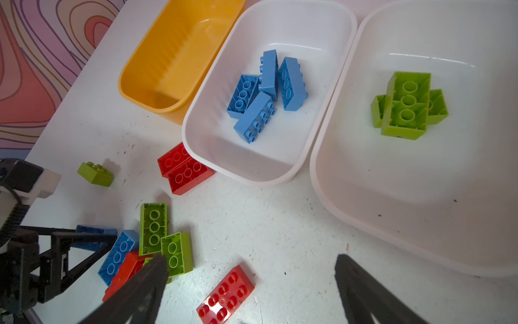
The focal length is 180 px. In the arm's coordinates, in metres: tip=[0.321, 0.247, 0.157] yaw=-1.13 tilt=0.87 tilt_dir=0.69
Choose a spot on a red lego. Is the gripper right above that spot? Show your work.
Red lego: at (234, 289)
Spot straight below the gripper: (280, 247)
Gap right in the image ≈ -0.052 m
Gap up in the image ≈ -0.041 m
Image right, in the arm's axes = (cos(yaw), sin(yaw)) = (cos(-1.13), sin(-1.13)) = (0.427, -0.904)
Image up, in the arm's axes = (-sin(yaw), cos(yaw)) = (0.904, 0.427)
Move = gap right · image right + gap up · image up = -0.052 · (0.427, -0.904) + (-0.041) · (0.904, 0.427) = (-0.059, 0.030) m
Goal = tip + move = (0.321, 0.247) + (-0.059, 0.030) = (0.262, 0.277) m
Length of the move = √((-0.059)² + 0.030²) = 0.066 m
Lined up (within 0.02 m)? 0.066 ≥ 0.02, so no
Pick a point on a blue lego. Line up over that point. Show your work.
Blue lego: at (294, 93)
Spot straight below the gripper: (280, 247)
Gap right in the image ≈ 0.035 m
Gap up in the image ≈ 0.173 m
Image right, in the arm's axes = (cos(yaw), sin(yaw)) = (cos(-1.13), sin(-1.13)) = (0.427, -0.904)
Image up, in the arm's axes = (-sin(yaw), cos(yaw)) = (0.904, 0.427)
Move = gap right · image right + gap up · image up = 0.035 · (0.427, -0.904) + 0.173 · (0.904, 0.427) = (0.171, 0.042) m
Goal = tip + move = (0.321, 0.247) + (0.171, 0.042) = (0.492, 0.289) m
Length of the move = √(0.171² + 0.042²) = 0.176 m
Already lined up (within 0.02 m)? 0.176 ≥ 0.02, so no
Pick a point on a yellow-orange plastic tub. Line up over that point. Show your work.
Yellow-orange plastic tub: at (162, 74)
Spot straight below the gripper: (280, 247)
Gap right in the image ≈ -0.213 m
Gap up in the image ≈ 0.298 m
Image right, in the arm's axes = (cos(yaw), sin(yaw)) = (cos(-1.13), sin(-1.13)) = (0.427, -0.904)
Image up, in the arm's axes = (-sin(yaw), cos(yaw)) = (0.904, 0.427)
Move = gap right · image right + gap up · image up = -0.213 · (0.427, -0.904) + 0.298 · (0.904, 0.427) = (0.178, 0.320) m
Goal = tip + move = (0.321, 0.247) + (0.178, 0.320) = (0.499, 0.567) m
Length of the move = √(0.178² + 0.320²) = 0.366 m
Already lined up (within 0.02 m)? 0.366 ≥ 0.02, so no
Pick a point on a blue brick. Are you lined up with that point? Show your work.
Blue brick: at (126, 243)
Spot straight below the gripper: (280, 247)
Gap right in the image ≈ -0.218 m
Gap up in the image ≈ 0.004 m
Image right, in the arm's axes = (cos(yaw), sin(yaw)) = (cos(-1.13), sin(-1.13)) = (0.427, -0.904)
Image up, in the arm's axes = (-sin(yaw), cos(yaw)) = (0.904, 0.427)
Move = gap right · image right + gap up · image up = -0.218 · (0.427, -0.904) + 0.004 · (0.904, 0.427) = (-0.089, 0.199) m
Goal = tip + move = (0.321, 0.247) + (-0.089, 0.199) = (0.232, 0.446) m
Length of the move = √((-0.089)² + 0.199²) = 0.218 m
Lined up (within 0.02 m)? 0.218 ≥ 0.02, so no
